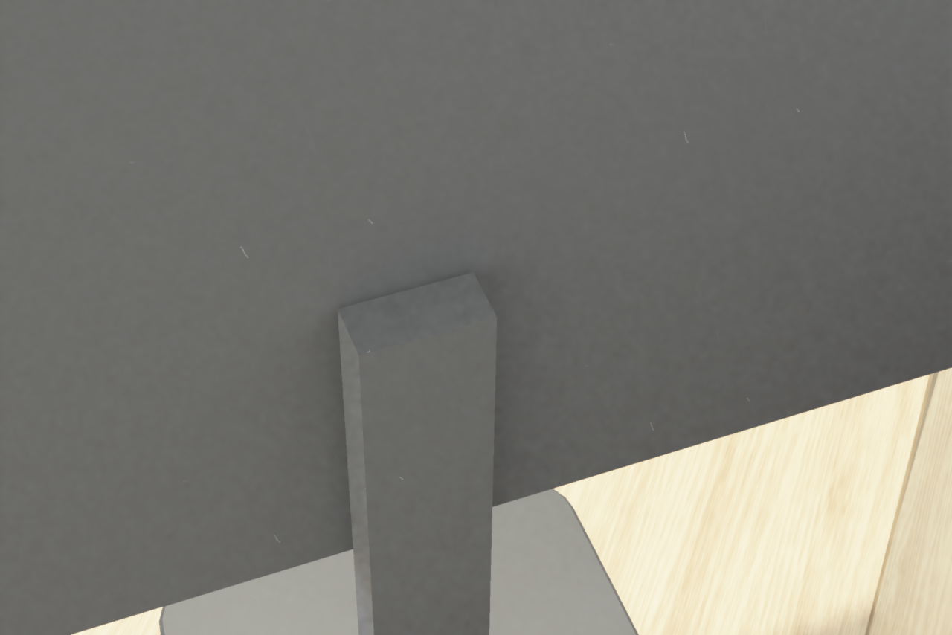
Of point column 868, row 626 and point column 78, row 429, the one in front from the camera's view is point column 78, row 429.
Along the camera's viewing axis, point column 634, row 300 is 32.1 inches out.
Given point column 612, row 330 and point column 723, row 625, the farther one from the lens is point column 723, row 625.
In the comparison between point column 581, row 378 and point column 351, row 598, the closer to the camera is point column 581, row 378.
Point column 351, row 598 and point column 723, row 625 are 7.3 inches apart.
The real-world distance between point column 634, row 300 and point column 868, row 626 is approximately 10.7 inches.
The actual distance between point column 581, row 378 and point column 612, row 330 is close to 1.1 inches.
